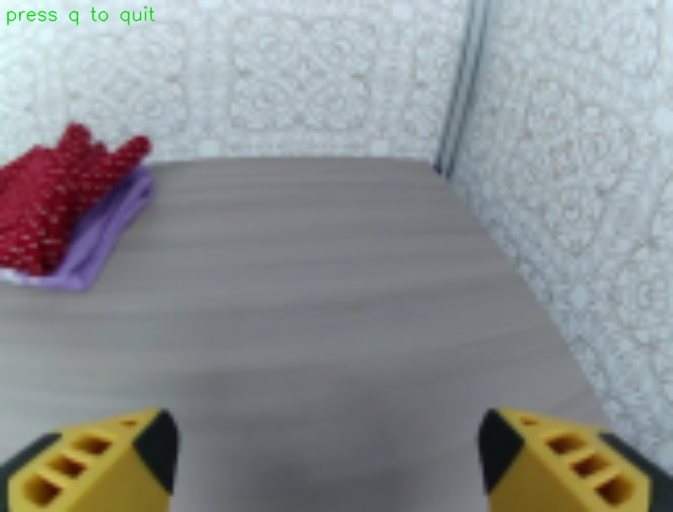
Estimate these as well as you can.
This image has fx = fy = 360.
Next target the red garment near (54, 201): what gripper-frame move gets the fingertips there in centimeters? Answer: 22.6 centimeters left / 3.1 centimeters up / 15.0 centimeters forward
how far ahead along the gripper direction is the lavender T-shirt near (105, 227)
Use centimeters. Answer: Approximately 20.0 centimeters
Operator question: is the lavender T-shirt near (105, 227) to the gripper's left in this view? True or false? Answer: True
